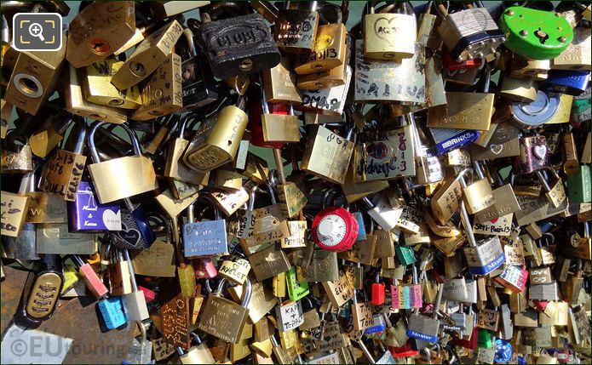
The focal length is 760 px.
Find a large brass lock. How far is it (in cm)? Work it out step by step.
Pixel: (225, 315)
Endpoints: (213, 335), (247, 279)
Span in pixels = √((247 - 213)² + (335 - 279)²) = 66 px
Actual span ≈ 5.7 cm
Distance from the camera = focal length × actual span / span in pixels = 760 × 5.7 / 66 = 65.6 cm
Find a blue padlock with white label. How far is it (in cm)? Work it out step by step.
Pixel: (204, 233)
Endpoints: (204, 255), (206, 198)
Span in pixels = √((206 - 204)² + (255 - 198)²) = 57 px
Actual span ≈ 4.8 cm
Distance from the camera = focal length × actual span / span in pixels = 760 × 4.8 / 57 = 64.0 cm
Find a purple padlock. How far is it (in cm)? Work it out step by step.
Pixel: (92, 212)
Endpoints: (68, 202), (120, 225)
Span in pixels = √((120 - 68)² + (225 - 202)²) = 57 px
Actual span ≈ 4.4 cm
Distance from the camera = focal length × actual span / span in pixels = 760 × 4.4 / 57 = 58.7 cm
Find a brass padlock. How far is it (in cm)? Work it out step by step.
Pixel: (120, 171)
Endpoints: (89, 144), (145, 191)
Span in pixels = √((145 - 89)² + (191 - 144)²) = 73 px
Actual span ≈ 5.7 cm
Distance from the camera = focal length × actual span / span in pixels = 760 × 5.7 / 73 = 59.3 cm
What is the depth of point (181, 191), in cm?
61.6
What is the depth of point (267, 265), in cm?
69.0
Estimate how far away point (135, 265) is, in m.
0.655
